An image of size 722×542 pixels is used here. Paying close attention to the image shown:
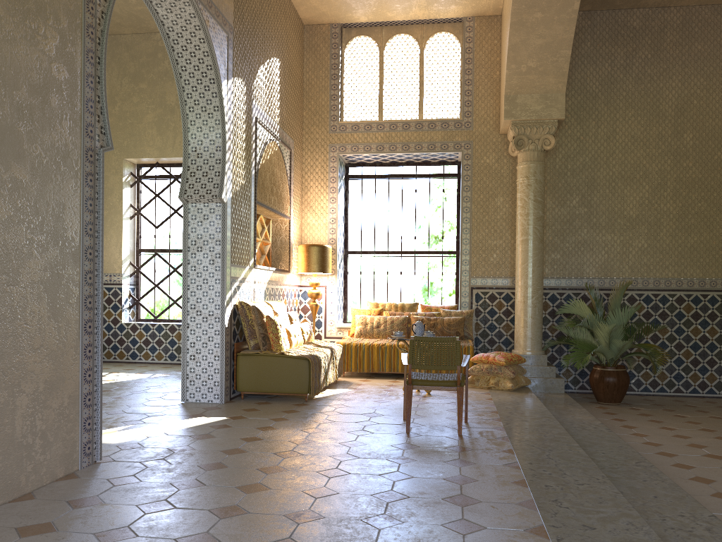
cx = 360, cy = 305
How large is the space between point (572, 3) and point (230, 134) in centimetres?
666

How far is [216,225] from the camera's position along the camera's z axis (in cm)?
964

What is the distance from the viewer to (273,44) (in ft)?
39.5

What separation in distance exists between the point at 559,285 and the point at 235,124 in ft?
25.5

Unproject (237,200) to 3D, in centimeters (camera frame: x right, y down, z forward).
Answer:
(-201, -172, 1020)

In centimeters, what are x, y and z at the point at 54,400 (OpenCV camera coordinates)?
(-273, 84, 556)

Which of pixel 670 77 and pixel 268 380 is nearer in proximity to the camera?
pixel 268 380

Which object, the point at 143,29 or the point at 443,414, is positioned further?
the point at 143,29

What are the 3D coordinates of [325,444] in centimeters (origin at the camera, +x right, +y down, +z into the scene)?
(-40, 157, 707)

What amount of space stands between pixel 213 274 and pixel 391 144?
634cm

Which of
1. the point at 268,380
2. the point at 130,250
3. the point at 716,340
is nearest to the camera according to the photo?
the point at 268,380

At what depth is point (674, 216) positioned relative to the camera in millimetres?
13387

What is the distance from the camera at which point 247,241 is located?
10.7 metres

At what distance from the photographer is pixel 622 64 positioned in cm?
1351

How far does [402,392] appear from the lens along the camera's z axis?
11151 mm

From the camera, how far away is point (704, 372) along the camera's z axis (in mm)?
13349

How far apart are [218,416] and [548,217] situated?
867 cm

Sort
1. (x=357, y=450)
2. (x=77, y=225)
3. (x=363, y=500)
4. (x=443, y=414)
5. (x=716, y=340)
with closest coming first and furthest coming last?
(x=363, y=500), (x=77, y=225), (x=357, y=450), (x=443, y=414), (x=716, y=340)

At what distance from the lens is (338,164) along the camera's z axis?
14.4 meters

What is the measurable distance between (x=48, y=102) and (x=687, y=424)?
10285mm

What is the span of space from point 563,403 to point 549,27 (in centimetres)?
699

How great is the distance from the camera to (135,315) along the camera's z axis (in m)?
15.8

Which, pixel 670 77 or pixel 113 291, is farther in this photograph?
pixel 113 291
